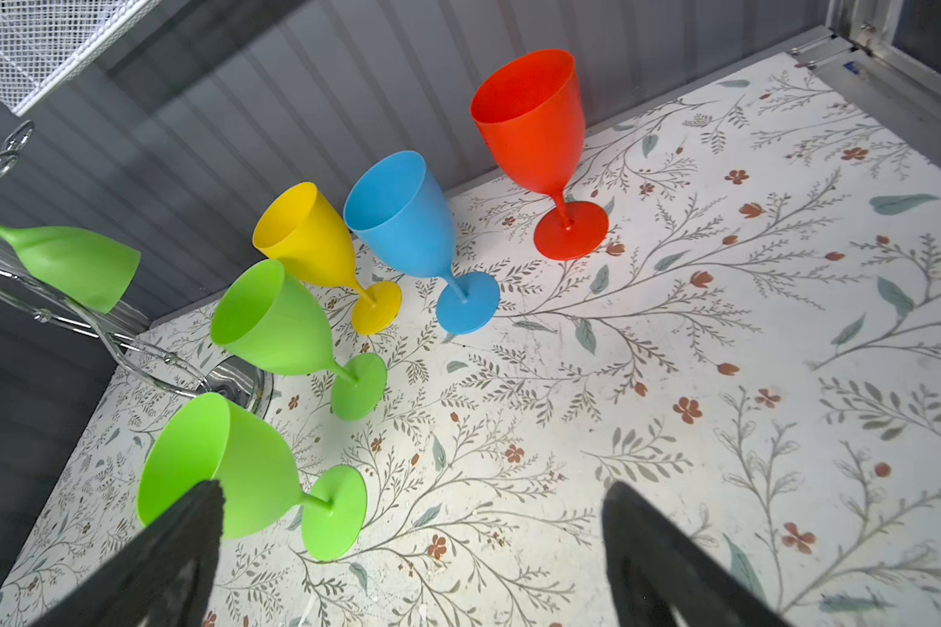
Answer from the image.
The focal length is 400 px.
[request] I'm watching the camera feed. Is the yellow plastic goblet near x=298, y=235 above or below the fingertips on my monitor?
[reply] Above
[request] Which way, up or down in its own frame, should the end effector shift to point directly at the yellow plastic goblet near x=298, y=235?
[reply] Down
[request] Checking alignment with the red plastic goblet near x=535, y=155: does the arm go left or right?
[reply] Right
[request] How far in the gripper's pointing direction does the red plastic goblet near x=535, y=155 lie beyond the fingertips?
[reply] 26.0 cm
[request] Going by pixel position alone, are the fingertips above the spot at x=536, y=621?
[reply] Yes
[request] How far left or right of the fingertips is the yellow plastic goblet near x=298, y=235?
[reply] 10.2 cm to the left
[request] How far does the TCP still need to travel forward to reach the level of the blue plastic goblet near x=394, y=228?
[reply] 23.0 cm
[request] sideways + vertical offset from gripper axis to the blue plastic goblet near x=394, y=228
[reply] 1.0 cm to the left, then 2.4 cm down
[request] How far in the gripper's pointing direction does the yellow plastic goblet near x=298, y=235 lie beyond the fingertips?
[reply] 29.2 cm
